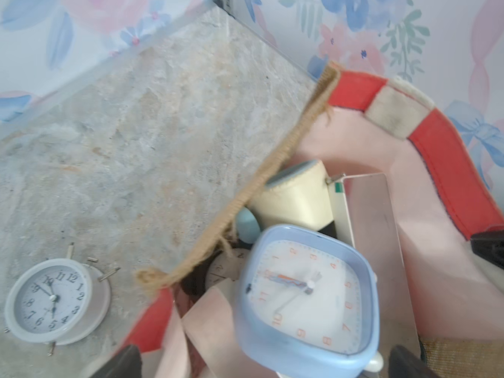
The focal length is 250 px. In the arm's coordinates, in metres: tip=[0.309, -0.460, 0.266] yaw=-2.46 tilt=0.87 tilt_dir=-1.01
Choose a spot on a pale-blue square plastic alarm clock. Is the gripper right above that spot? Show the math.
Pale-blue square plastic alarm clock: at (309, 306)
Going straight down, the gripper lands at: (257, 343)
Gap right in the picture ≈ 0.035 m
Gap up in the picture ≈ 0.019 m
Picture right, in the arm's axes = (cos(yaw), sin(yaw)) = (cos(-2.46), sin(-2.46)) = (-0.777, -0.630)
Picture up, in the arm's axes = (-sin(yaw), cos(yaw)) = (0.630, -0.777)
Move = gap right · picture right + gap up · picture up = 0.035 · (-0.777, -0.630) + 0.019 · (0.630, -0.777) = (-0.015, -0.037) m
Goal = tip + move = (0.309, -0.460) + (-0.015, -0.037) = (0.294, -0.497) m
Length of the move = √((-0.015)² + (-0.037)²) = 0.040 m
Lined up (within 0.02 m)? 0.040 ≥ 0.02, so no
